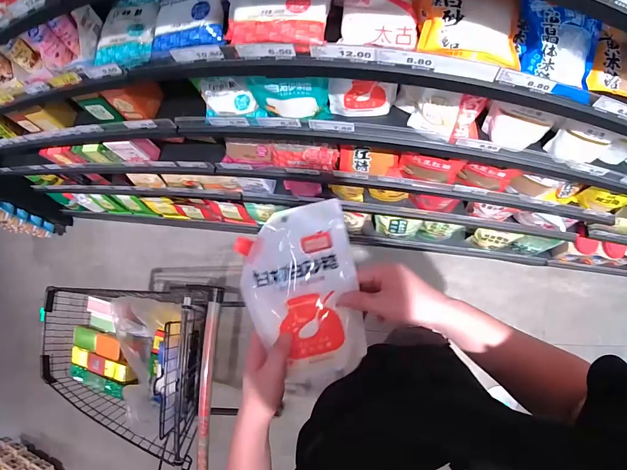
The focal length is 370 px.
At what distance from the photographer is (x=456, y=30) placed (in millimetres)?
428

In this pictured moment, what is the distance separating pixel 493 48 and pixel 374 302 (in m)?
0.392

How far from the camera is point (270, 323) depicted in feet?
1.494

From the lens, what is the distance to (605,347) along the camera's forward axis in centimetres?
112.5

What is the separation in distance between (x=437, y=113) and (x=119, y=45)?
2.013ft

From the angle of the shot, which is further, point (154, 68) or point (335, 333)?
point (154, 68)

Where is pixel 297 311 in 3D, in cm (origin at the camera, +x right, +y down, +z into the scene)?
(-2.1, 9.5, 46.1)

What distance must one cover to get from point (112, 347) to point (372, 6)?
3.814ft

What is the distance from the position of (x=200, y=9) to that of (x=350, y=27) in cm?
25.5

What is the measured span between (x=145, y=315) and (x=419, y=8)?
94.5 centimetres

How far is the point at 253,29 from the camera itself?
47.2 centimetres

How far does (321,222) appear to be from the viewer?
1.529ft

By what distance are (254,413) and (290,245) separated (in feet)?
0.702

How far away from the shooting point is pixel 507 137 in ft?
2.158

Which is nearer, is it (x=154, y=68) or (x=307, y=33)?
(x=307, y=33)

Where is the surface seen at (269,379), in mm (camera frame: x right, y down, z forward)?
(-57, 173, 425)

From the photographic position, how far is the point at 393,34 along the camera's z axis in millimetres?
464

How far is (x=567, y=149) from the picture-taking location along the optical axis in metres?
0.615

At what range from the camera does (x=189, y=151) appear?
1058 millimetres

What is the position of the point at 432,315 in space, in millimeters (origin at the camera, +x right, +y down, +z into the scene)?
(138, 94, 412)
